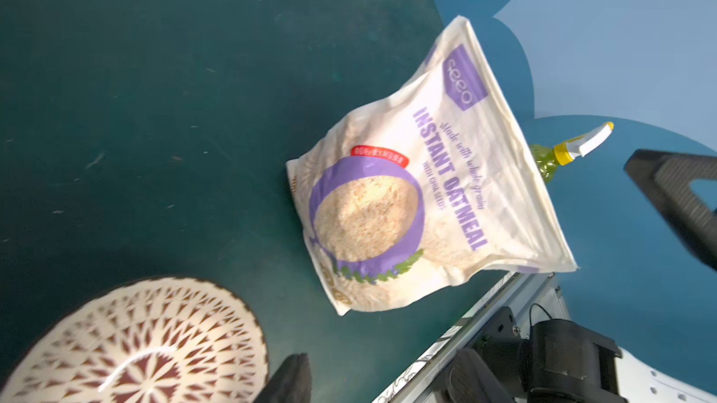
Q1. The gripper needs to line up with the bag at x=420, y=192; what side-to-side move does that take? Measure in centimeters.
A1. The horizontal offset in the image from the tool tip to the bag at x=420, y=192 is 2.5 cm right.

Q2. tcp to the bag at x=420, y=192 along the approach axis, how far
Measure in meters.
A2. Measured along the approach axis, the fingertips are short of the bag at x=420, y=192 by 0.117 m.

